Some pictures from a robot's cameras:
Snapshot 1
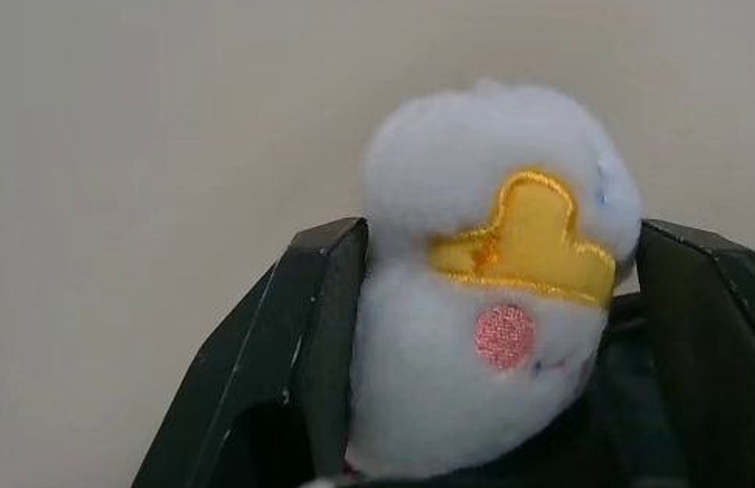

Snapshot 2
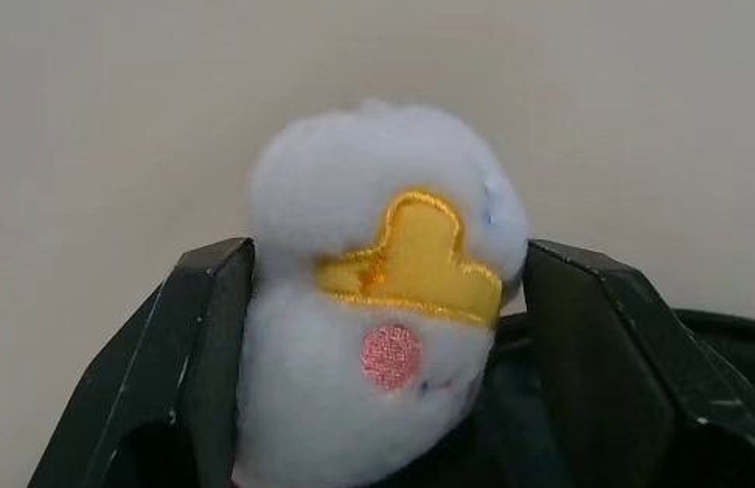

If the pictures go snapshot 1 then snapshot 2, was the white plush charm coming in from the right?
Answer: yes
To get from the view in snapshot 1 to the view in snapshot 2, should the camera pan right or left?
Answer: right
